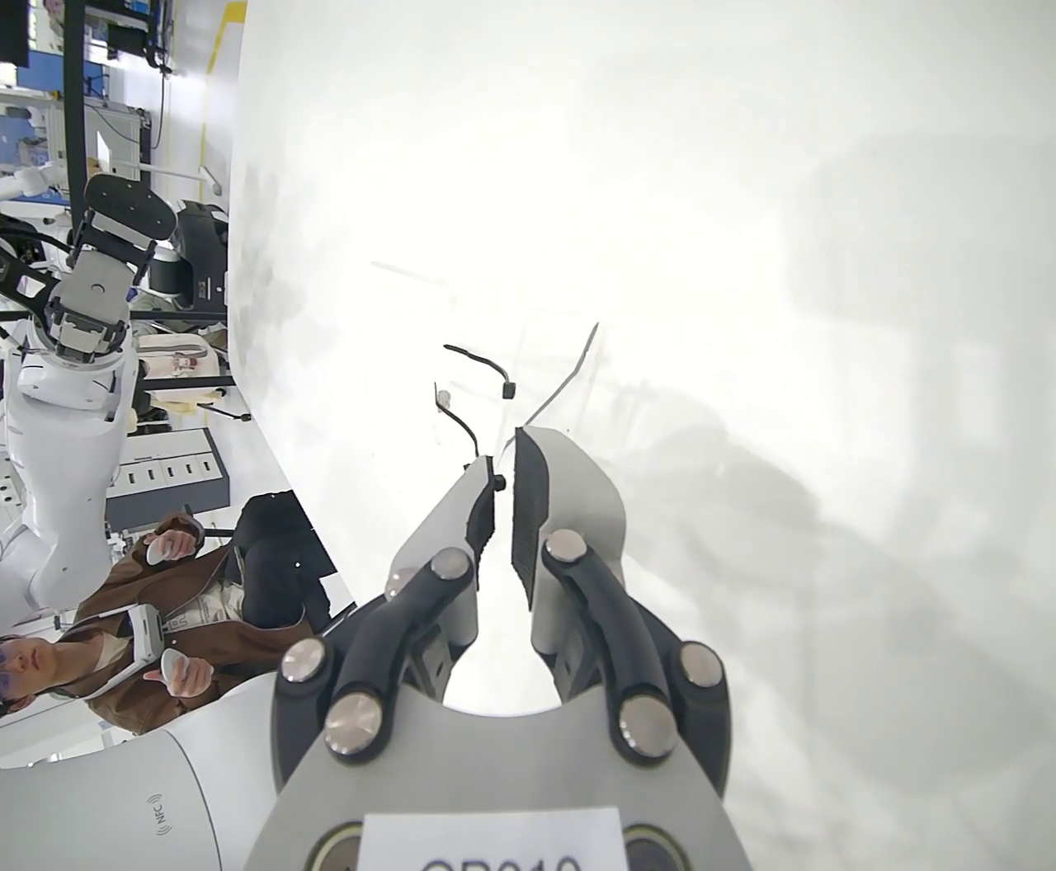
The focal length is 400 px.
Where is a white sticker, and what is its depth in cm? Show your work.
Position in the image: (584, 839)
Opposite edges: (362, 839), (622, 839)
Span in pixels = 622 − 362 = 260 px
Physical span ≈ 3.2 cm
Distance = focal length × physical span ÷ span in pixels = 400 × 3.2 ÷ 260 = 4.9 cm
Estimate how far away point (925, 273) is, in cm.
8.5
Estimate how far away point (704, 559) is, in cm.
13.3
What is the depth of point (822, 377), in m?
0.103
